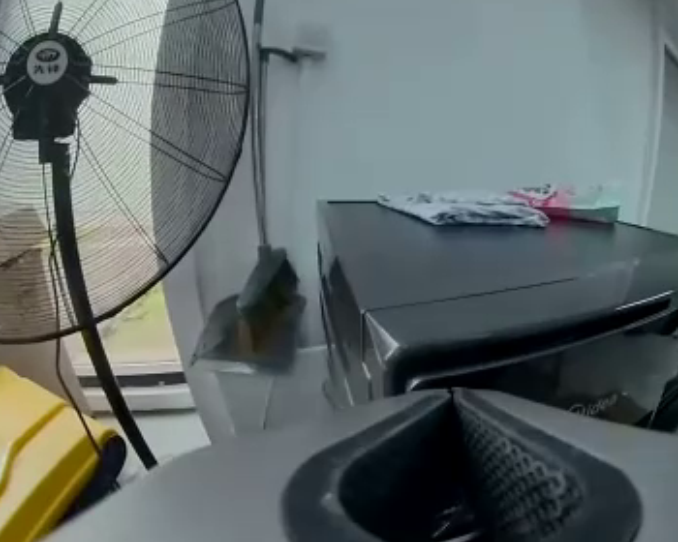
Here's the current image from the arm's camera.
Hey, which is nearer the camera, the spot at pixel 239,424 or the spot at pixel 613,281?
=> the spot at pixel 613,281
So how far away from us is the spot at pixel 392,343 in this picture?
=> approximately 124 mm
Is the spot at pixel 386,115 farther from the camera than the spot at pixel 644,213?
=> no
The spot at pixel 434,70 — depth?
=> approximately 757 mm
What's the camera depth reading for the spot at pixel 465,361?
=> approximately 120 mm
